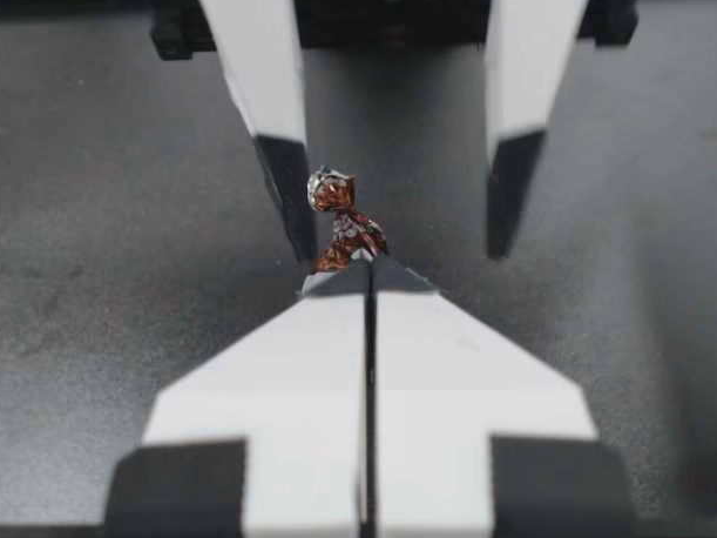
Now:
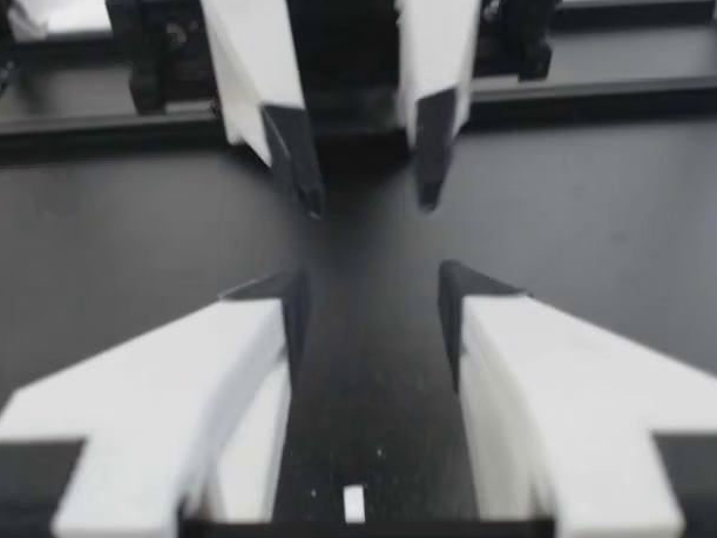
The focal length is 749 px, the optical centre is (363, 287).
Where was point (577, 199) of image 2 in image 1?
[662, 88]
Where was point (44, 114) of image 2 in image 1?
out of view
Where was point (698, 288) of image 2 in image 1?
out of view
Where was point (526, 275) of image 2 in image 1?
[599, 180]
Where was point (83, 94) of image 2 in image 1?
out of view
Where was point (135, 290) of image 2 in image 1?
[174, 178]
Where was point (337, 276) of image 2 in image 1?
[391, 171]
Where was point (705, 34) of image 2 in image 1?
out of view
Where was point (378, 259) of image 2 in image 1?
[437, 152]
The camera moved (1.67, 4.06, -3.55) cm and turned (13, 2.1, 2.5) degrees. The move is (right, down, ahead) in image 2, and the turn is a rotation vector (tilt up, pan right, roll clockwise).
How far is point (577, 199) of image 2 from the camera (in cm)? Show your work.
Same point in image 1: (662, 88)
Lens distortion: small
With the camera's turn undone = (662, 88) rotated by (-13, -2.1, -2.5) degrees = (616, 252)
Disparity in y = 252 − 199 = 53 px
Pixels from centre = 252 − 287 = -35 px
Depth = (focal length × move down − pixels from centre × move ahead) ÷ disparity = (749 × 4.06 − (-35) × (-3.55)) ÷ 53 = (3040.94 − 124.25) ÷ 53 = 2916.69 ÷ 53 = 55.0 cm
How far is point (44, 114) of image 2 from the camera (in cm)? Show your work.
Same point in image 1: out of view, so can't triangulate
Depth ≈ 65.9 cm
